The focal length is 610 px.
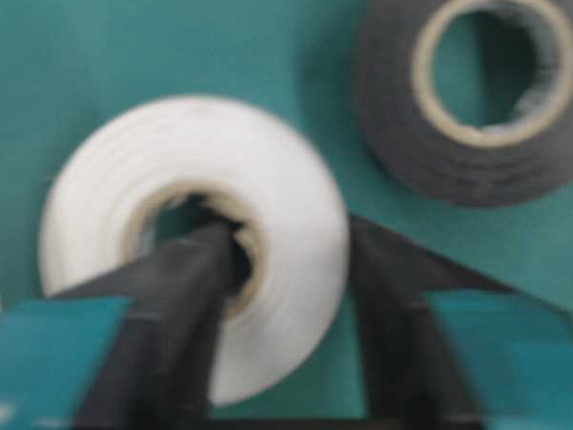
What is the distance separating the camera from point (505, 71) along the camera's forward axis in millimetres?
151

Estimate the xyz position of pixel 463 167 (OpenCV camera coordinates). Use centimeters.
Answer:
(4.1, -1.1, 14.0)

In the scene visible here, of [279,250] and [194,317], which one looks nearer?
[194,317]

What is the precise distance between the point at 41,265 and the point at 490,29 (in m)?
0.130

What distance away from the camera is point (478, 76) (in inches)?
5.98

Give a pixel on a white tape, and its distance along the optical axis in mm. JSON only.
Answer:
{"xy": [290, 159], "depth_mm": 134}

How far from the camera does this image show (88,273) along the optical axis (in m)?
0.138

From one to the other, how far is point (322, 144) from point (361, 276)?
0.042 metres

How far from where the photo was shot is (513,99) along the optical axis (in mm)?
152

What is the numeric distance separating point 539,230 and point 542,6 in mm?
59

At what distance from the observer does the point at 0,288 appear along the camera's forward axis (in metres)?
0.170

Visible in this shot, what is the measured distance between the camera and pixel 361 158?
0.159 meters

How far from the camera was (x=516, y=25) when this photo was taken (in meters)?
0.148

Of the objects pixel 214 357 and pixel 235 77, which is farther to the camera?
pixel 235 77

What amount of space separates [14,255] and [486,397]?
5.49 inches

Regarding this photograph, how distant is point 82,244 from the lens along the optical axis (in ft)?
0.451

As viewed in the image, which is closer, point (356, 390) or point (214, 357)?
point (214, 357)

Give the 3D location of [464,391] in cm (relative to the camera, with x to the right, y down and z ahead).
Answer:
(2.1, 2.1, 7.2)
